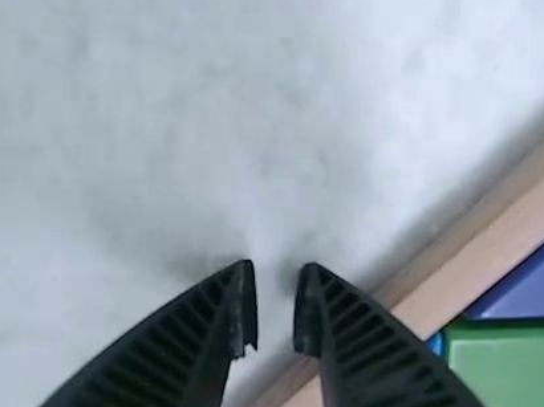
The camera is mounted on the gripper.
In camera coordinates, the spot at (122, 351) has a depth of 0.094 m.
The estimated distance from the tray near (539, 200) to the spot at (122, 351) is 0.075 m.
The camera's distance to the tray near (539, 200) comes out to 0.105 m.
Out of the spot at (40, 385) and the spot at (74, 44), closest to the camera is the spot at (74, 44).
